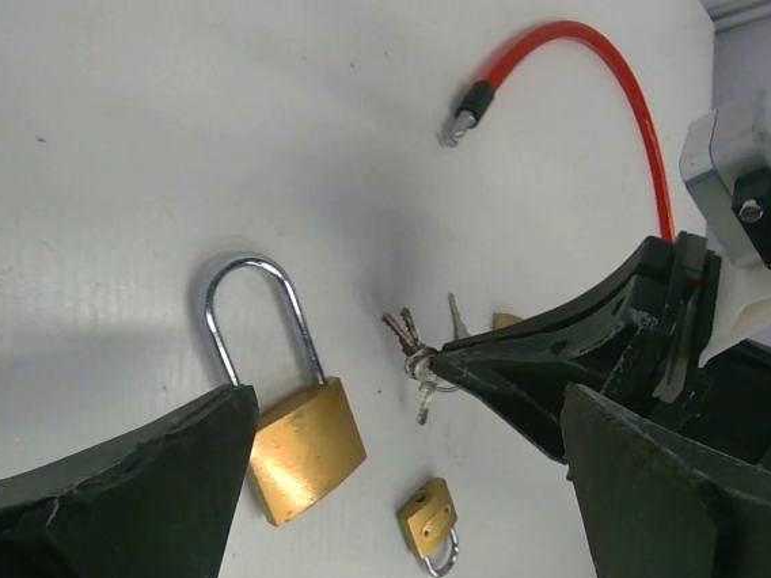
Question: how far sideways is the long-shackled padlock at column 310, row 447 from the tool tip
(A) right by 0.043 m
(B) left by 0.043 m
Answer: (B) left by 0.043 m

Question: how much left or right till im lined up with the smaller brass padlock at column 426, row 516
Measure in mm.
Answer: Right by 12 mm

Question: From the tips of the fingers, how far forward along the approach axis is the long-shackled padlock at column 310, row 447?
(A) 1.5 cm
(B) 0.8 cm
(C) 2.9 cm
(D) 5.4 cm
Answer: (C) 2.9 cm

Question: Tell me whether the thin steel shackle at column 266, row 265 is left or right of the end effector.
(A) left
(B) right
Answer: (A) left

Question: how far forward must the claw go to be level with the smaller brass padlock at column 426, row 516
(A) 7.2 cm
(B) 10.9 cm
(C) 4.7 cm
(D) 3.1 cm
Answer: (D) 3.1 cm

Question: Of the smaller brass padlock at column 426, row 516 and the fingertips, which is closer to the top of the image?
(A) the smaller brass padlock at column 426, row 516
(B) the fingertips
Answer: (B) the fingertips

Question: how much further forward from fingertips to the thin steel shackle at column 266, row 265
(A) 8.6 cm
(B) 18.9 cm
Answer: (A) 8.6 cm

